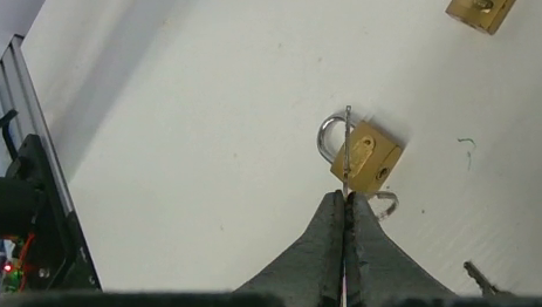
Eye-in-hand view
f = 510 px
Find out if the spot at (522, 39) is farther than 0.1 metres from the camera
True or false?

true

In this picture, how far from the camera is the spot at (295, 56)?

0.358 metres

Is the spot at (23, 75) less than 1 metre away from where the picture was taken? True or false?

true

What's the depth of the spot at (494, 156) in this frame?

0.242 metres

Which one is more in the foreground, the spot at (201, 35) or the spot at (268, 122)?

the spot at (268, 122)

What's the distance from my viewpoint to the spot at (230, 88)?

0.402 metres

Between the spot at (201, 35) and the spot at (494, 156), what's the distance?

0.284 metres

